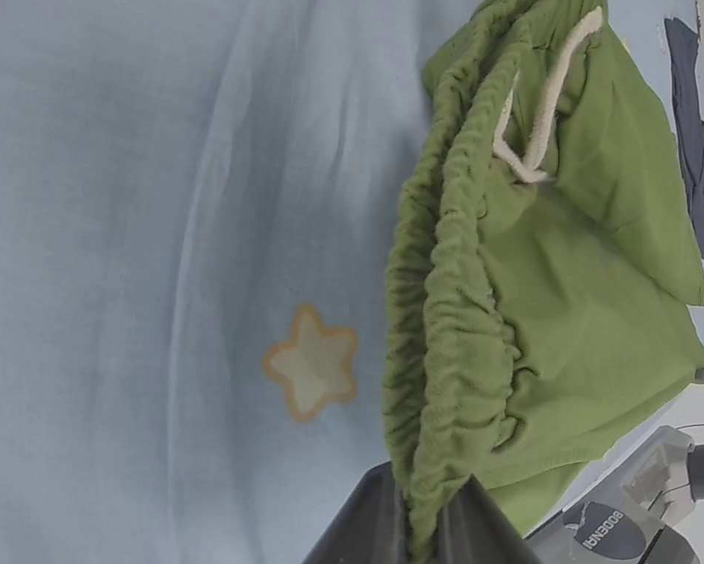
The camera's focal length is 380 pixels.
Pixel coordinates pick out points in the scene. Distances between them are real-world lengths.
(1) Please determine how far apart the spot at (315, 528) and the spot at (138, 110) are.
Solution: 147 millimetres
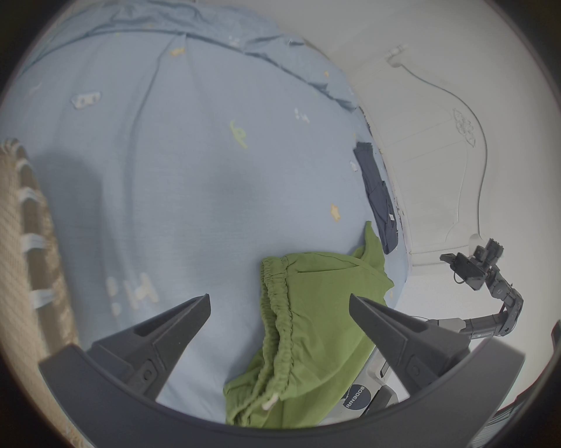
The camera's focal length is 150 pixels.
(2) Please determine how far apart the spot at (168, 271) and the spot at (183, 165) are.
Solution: 112 millimetres
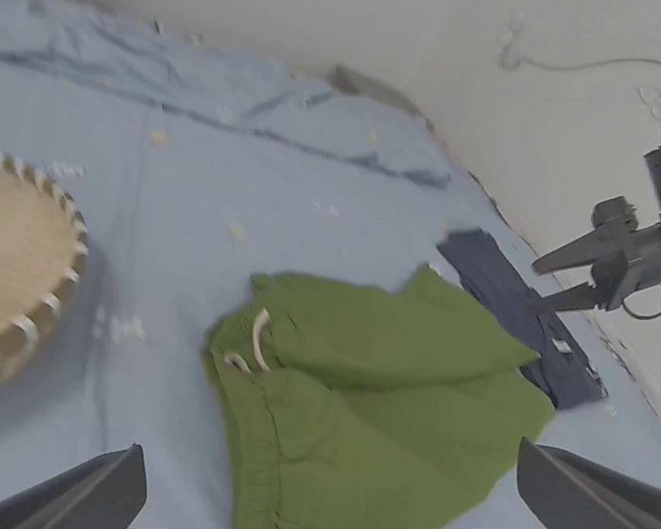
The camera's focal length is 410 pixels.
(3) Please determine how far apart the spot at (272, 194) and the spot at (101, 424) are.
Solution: 451 millimetres
